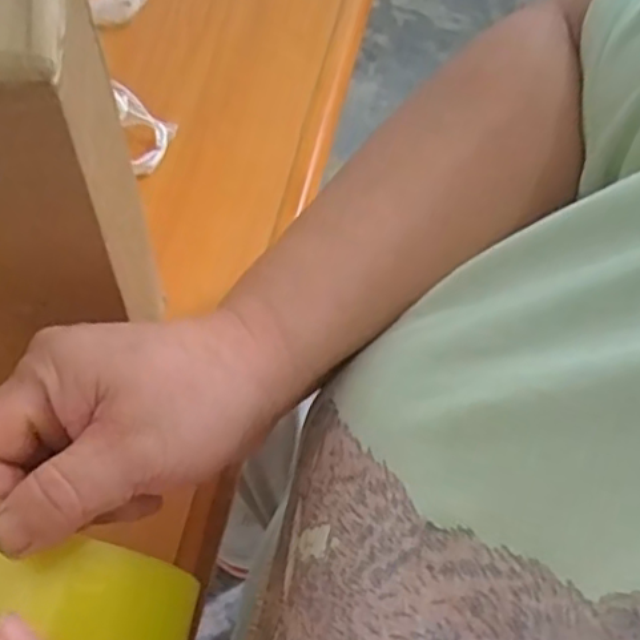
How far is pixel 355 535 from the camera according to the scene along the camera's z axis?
226 millimetres

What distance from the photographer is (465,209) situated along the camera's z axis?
282mm

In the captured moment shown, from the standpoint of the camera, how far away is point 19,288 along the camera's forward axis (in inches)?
10.56

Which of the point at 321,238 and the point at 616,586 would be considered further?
the point at 321,238

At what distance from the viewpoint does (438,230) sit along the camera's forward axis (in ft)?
0.912

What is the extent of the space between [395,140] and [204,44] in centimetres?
24.4

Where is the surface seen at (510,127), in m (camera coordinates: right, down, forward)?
(0.069, -0.069, 0.293)

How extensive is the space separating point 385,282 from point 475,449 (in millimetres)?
82

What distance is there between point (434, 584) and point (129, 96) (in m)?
0.344

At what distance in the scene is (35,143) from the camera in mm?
215

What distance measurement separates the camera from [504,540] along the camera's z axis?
197mm

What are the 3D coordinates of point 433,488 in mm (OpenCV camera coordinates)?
(32, 49, 214)

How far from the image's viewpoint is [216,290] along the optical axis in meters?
0.408

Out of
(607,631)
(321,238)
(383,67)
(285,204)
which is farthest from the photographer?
(383,67)

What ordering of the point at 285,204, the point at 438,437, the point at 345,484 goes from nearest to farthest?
1. the point at 438,437
2. the point at 345,484
3. the point at 285,204

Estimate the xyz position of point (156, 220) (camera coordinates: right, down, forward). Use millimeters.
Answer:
(-94, -56, 431)

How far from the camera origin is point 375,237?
0.277m

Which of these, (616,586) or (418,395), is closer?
(616,586)

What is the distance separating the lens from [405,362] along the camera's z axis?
0.250m

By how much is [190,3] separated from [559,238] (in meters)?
0.371

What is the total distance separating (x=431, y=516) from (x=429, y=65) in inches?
54.28

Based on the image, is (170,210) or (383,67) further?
(383,67)

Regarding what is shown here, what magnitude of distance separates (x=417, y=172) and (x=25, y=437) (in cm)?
16.7
